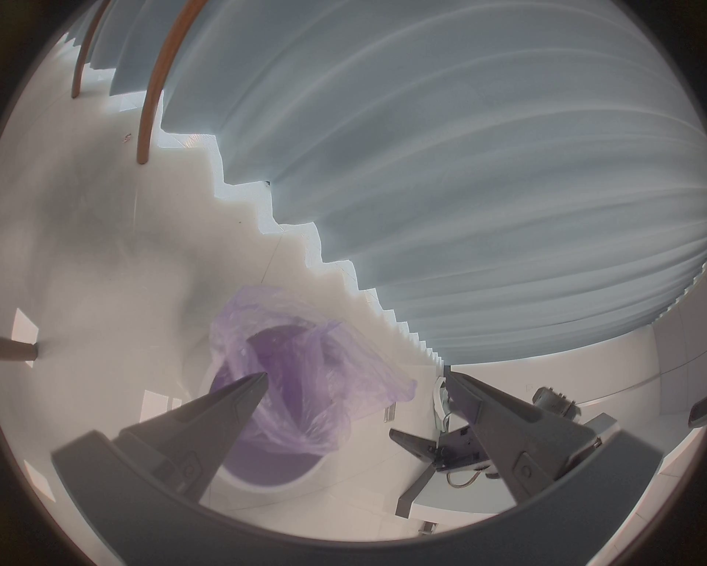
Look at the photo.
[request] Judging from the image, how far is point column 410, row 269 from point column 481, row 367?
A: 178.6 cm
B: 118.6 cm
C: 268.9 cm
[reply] A: 178.6 cm
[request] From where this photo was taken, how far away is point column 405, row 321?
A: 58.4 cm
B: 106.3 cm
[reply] B: 106.3 cm
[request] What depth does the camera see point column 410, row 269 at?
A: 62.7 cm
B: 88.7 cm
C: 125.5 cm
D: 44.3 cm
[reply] A: 62.7 cm
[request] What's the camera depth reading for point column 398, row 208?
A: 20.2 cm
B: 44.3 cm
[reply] B: 44.3 cm
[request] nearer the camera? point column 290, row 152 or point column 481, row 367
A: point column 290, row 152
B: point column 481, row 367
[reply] A: point column 290, row 152
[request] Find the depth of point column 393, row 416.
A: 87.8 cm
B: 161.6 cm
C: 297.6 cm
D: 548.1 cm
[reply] A: 87.8 cm
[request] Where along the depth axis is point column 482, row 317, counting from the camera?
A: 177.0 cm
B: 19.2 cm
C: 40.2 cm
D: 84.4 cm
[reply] D: 84.4 cm
